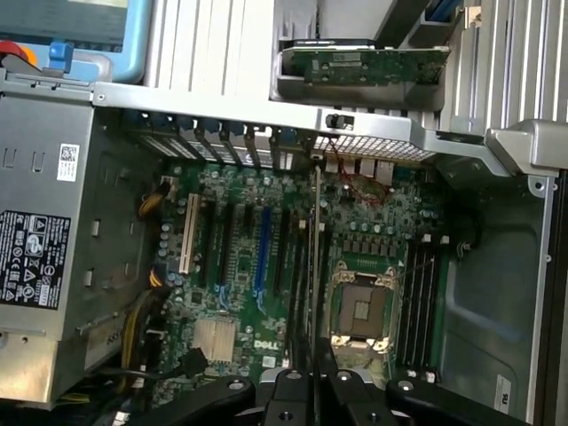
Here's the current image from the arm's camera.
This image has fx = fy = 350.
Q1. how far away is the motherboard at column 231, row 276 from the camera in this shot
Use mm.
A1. 387 mm

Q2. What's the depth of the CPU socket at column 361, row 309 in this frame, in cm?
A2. 38.5 cm

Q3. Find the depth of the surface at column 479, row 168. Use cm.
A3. 27.5 cm

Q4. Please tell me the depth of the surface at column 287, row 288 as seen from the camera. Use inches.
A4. 15.2 in

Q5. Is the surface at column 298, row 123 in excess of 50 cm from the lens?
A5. No

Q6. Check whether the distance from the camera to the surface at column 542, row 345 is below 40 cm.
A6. Yes

